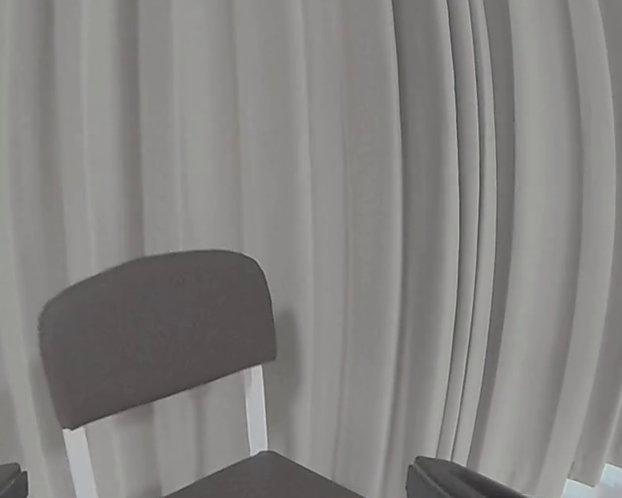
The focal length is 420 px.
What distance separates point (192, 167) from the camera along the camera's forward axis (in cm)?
78.6

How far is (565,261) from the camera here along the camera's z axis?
1.055 m

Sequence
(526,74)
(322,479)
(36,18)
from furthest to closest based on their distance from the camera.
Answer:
1. (526,74)
2. (36,18)
3. (322,479)

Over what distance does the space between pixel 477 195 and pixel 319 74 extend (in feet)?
1.363

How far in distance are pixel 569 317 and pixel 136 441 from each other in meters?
1.152

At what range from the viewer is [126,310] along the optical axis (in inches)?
19.11

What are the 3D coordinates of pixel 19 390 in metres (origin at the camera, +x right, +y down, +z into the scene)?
(-0.658, 0.331, 0.763)

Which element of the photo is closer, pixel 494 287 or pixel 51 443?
pixel 51 443

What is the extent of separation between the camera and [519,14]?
914mm

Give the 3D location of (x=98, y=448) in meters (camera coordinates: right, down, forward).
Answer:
(-0.475, 0.470, 0.807)

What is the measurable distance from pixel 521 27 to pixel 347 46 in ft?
1.462

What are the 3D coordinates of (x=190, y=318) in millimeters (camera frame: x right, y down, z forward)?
(-169, 100, 566)

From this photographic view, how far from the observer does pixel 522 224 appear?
38.59 inches

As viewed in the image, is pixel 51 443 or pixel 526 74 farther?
pixel 526 74

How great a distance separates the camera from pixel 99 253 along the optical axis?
0.749 m

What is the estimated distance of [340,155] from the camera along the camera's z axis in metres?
0.909

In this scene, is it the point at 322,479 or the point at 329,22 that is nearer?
the point at 322,479

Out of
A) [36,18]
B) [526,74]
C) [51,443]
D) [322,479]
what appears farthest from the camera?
[526,74]

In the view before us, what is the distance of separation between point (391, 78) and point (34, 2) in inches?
30.89

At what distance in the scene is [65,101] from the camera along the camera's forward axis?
728mm

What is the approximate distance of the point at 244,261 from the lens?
655mm

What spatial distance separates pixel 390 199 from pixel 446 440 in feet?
1.952

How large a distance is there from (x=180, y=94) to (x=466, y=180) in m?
0.616
